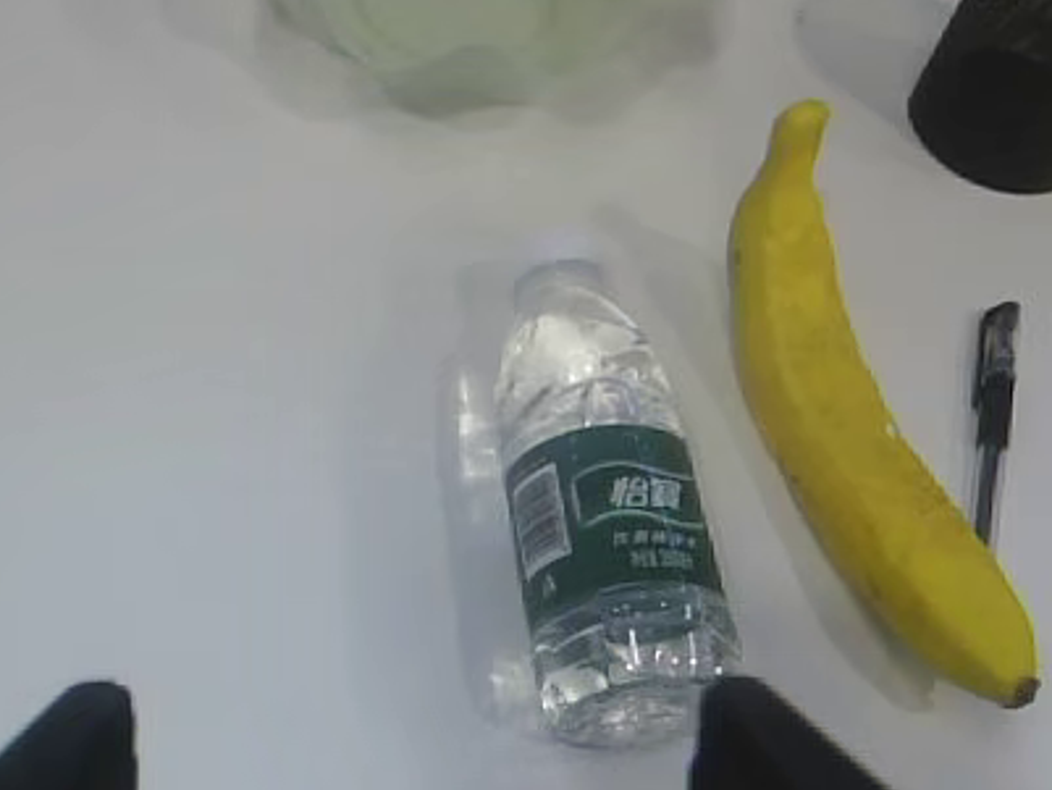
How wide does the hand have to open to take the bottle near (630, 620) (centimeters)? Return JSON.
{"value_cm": 5.5}

